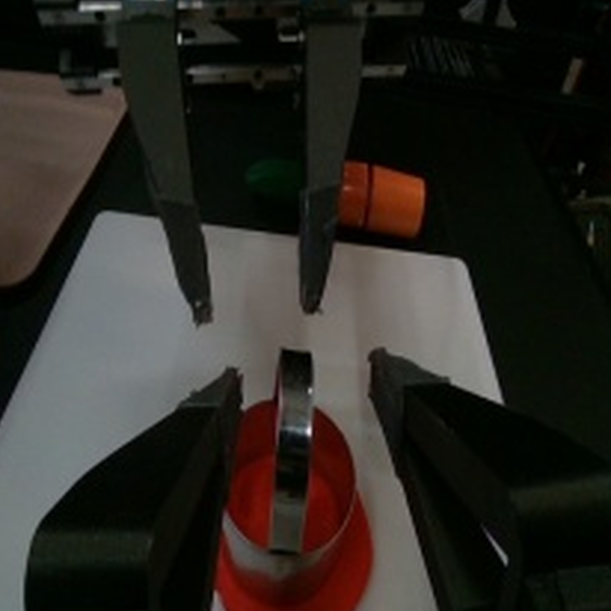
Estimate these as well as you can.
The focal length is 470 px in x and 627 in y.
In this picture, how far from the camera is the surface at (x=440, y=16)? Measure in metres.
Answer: 0.580 metres or so.
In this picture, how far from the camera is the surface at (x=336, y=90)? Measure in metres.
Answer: 0.158 metres or so.
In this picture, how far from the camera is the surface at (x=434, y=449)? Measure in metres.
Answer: 0.102 metres or so.
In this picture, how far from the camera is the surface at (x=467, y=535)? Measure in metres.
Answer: 0.110 metres or so.
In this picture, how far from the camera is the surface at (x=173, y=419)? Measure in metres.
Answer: 0.107 metres or so.
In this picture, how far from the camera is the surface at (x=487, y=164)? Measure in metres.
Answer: 0.433 metres or so.
